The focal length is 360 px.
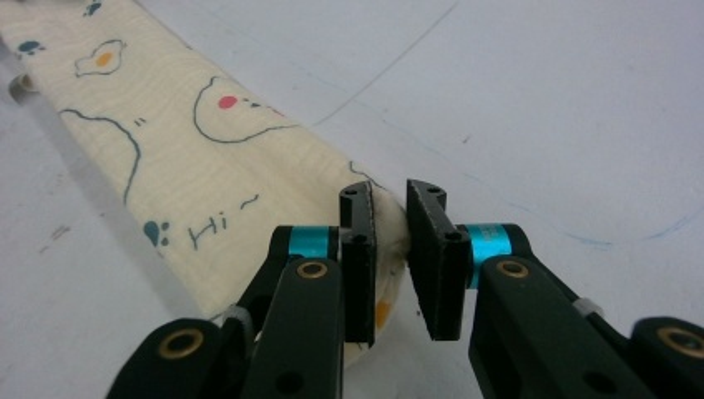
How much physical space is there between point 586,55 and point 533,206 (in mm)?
79

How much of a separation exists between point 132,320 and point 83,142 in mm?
78

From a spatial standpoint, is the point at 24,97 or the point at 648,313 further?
the point at 24,97

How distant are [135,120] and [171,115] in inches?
0.68

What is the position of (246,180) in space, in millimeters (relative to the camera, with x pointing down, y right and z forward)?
(-6, -34, 118)

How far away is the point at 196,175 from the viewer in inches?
4.88

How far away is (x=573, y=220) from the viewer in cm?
12.3

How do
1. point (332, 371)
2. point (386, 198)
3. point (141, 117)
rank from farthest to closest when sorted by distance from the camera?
point (141, 117), point (386, 198), point (332, 371)

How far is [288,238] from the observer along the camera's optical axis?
0.267 feet

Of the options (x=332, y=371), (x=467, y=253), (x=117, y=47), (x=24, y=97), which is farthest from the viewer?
(x=24, y=97)

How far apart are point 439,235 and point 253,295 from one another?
0.039 m

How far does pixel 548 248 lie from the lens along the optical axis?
0.395 feet

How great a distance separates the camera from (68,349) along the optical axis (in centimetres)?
13.6

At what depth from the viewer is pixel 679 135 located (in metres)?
0.130

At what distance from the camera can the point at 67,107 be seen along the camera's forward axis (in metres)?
0.168

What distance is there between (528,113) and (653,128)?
1.70 inches

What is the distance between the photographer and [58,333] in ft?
0.461

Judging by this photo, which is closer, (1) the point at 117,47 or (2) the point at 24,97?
(1) the point at 117,47

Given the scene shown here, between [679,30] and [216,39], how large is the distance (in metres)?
0.227

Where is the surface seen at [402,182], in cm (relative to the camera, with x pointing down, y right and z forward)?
(-0.7, 2.0, 14.3)

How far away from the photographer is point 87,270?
0.498 feet

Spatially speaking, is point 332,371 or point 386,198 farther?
point 386,198

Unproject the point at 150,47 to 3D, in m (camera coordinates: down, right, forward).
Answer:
(-0.078, -0.104, 0.185)
